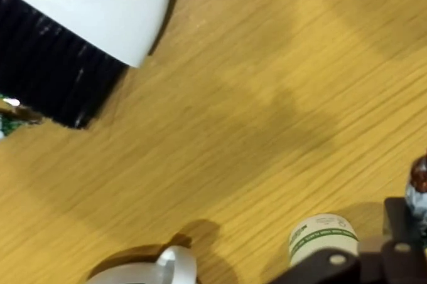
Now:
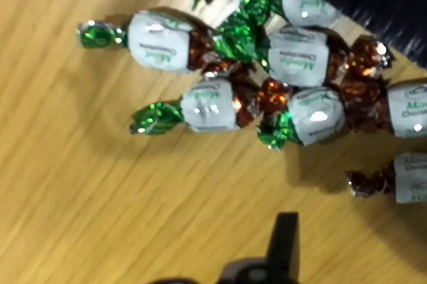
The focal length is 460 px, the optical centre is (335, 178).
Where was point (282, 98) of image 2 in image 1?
out of view
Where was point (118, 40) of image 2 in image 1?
out of view
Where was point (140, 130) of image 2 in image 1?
out of view
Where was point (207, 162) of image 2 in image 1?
out of view
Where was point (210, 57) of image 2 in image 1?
out of view
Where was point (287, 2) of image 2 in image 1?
out of view
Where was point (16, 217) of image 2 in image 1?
out of view
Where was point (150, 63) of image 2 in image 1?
out of view
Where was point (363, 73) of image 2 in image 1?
out of view
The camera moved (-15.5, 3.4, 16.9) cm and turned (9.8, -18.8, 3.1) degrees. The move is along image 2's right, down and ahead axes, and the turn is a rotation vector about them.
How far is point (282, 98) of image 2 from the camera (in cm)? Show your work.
Match in image 1: out of view, so can't triangulate
Depth by eye ~ 17.8 cm
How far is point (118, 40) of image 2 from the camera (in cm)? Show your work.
Match in image 1: out of view, so can't triangulate
Depth by eye ~ 16.9 cm
